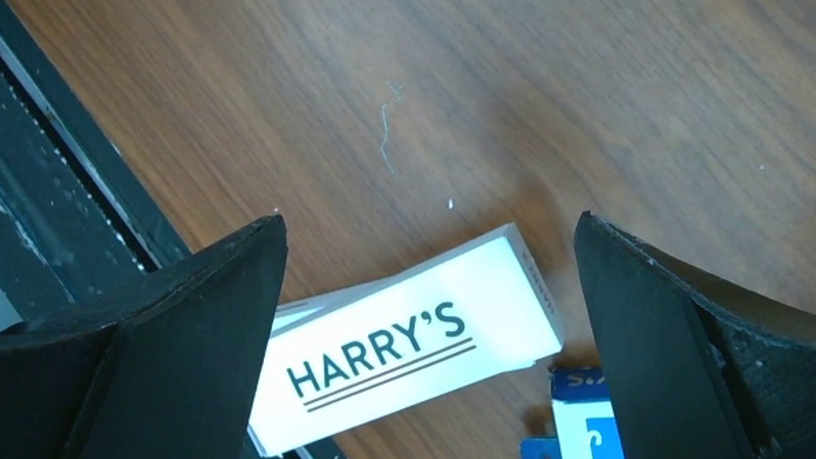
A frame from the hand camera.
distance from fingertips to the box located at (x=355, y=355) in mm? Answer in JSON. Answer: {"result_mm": 136}
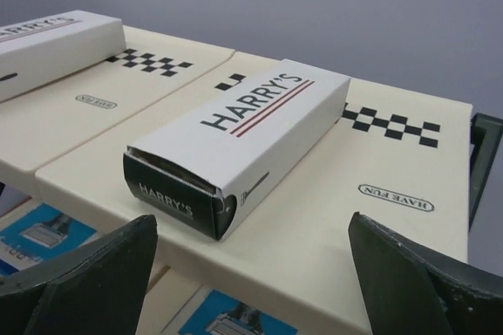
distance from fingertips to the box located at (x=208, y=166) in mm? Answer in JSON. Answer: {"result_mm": 31}
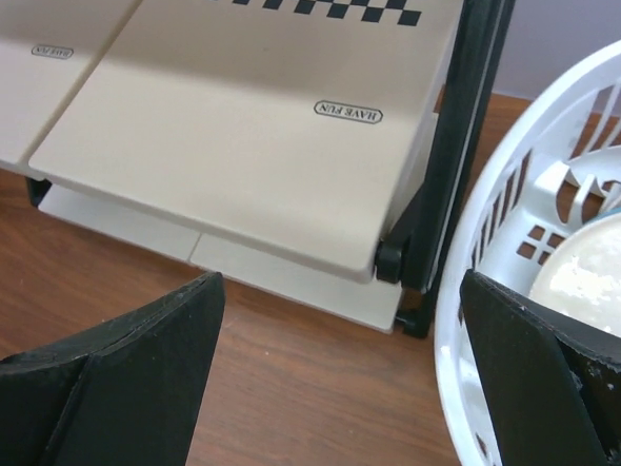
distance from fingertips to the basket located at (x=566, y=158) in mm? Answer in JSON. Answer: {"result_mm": 334}
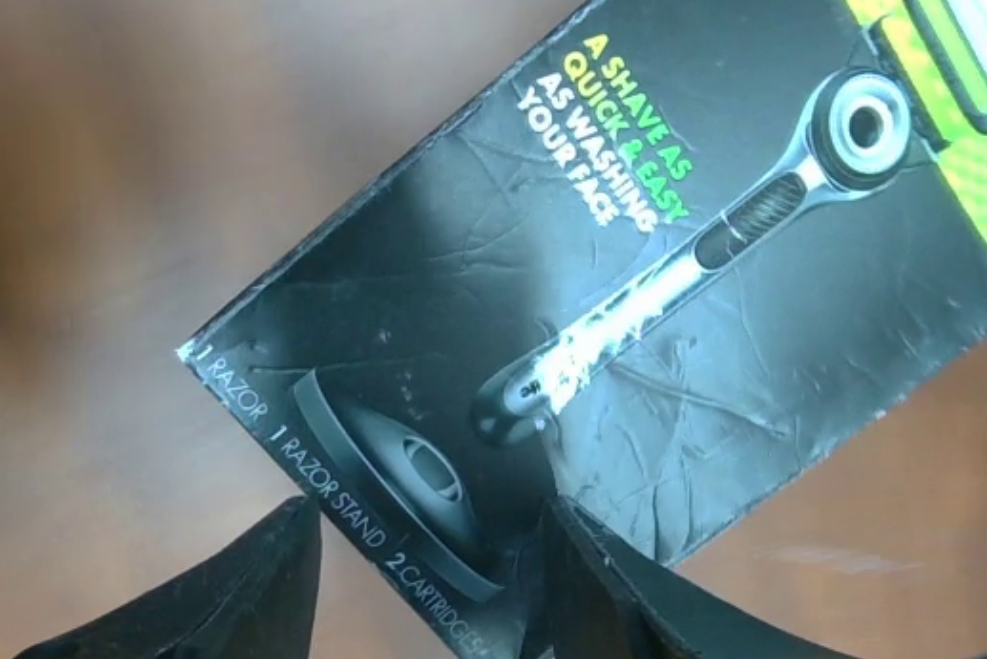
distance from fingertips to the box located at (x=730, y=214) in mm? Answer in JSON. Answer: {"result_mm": 78}
